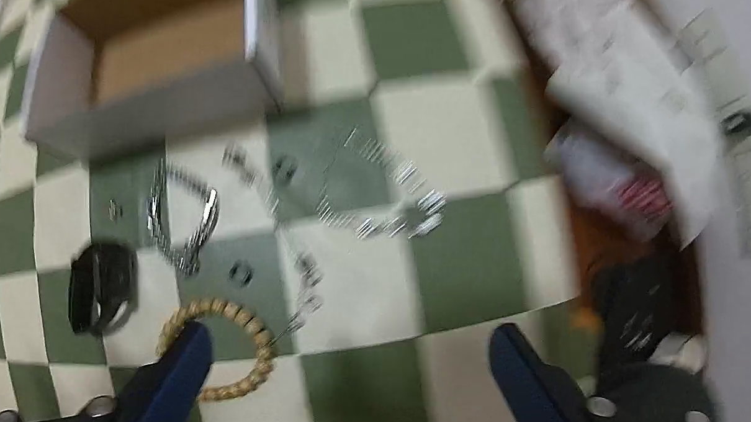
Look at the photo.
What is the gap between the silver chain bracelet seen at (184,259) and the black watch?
1.6 cm

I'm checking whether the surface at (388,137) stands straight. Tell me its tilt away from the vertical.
90 degrees

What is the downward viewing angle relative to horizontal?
82 degrees

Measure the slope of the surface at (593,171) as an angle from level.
60 degrees

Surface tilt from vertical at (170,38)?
89 degrees

